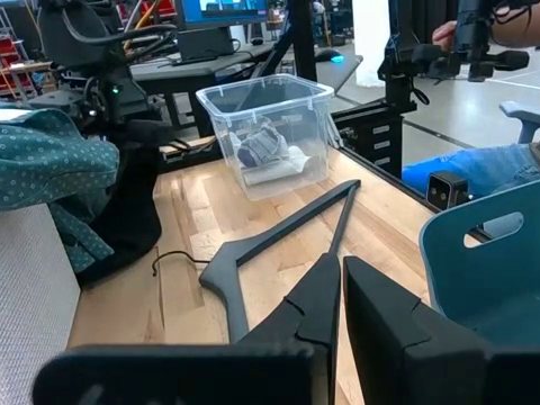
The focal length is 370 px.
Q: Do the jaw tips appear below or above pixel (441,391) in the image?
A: Above
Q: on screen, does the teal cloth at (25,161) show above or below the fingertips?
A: Above
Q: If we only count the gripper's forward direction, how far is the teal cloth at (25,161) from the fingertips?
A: Approximately 16.3 cm
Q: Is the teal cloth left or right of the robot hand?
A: Left
